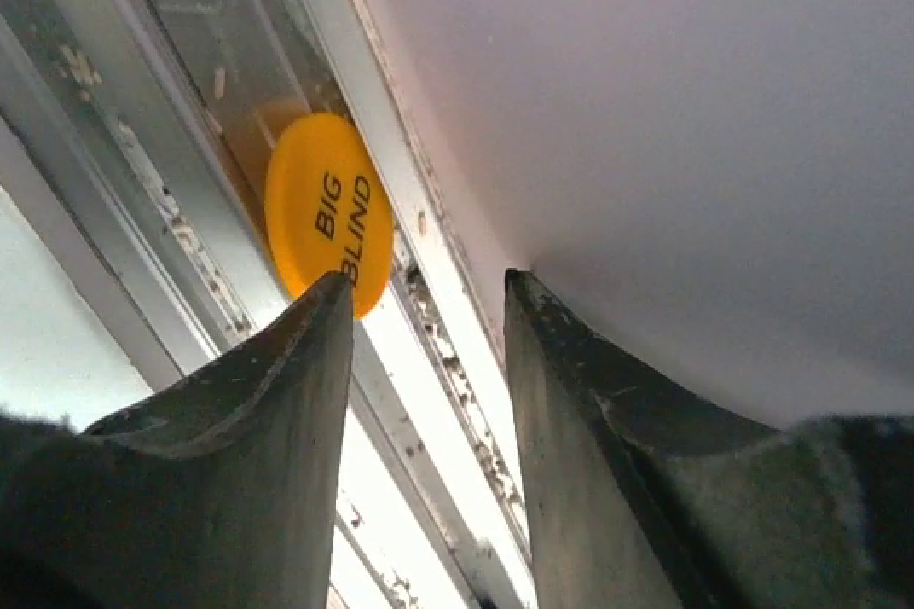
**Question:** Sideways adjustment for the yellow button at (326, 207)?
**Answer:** Maybe 1 inch to the left.

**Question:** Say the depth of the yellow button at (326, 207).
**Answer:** It's about 7 inches away.

